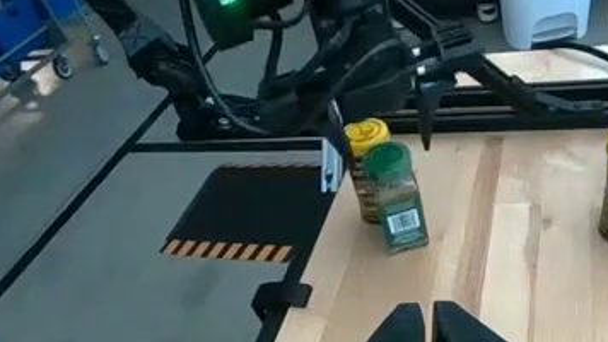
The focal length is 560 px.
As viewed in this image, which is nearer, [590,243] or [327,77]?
[327,77]

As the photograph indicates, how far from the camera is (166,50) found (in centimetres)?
75.8

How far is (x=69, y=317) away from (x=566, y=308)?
1782 mm

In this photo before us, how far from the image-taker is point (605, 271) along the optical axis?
45.6cm

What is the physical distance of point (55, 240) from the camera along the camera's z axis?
224.1 cm

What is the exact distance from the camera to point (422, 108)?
17.56 inches

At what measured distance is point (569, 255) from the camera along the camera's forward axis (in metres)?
0.48

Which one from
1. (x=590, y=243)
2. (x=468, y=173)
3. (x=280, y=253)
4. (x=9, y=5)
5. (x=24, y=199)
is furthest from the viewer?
(x=9, y=5)

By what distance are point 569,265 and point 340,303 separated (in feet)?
0.71

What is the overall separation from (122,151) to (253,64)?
0.76 meters

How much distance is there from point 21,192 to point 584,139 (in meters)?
2.55

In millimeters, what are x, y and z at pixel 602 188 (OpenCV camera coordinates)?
(305, 17, 532)

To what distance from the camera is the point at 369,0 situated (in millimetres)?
395

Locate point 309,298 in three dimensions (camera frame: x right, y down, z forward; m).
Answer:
(0.007, 0.125, 0.535)

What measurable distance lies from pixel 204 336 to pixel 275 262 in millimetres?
319

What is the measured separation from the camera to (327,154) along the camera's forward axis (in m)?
0.66

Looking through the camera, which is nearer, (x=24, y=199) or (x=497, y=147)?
(x=497, y=147)

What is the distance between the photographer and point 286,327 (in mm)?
517

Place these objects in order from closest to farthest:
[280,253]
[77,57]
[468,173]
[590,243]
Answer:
[590,243] < [468,173] < [280,253] < [77,57]

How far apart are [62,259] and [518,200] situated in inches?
77.04

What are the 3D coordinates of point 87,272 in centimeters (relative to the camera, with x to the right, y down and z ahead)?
(-75.7, 36.5, 202.6)

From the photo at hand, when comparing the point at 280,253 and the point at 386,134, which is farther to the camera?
the point at 280,253

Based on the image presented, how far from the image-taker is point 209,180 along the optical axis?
225.7 cm
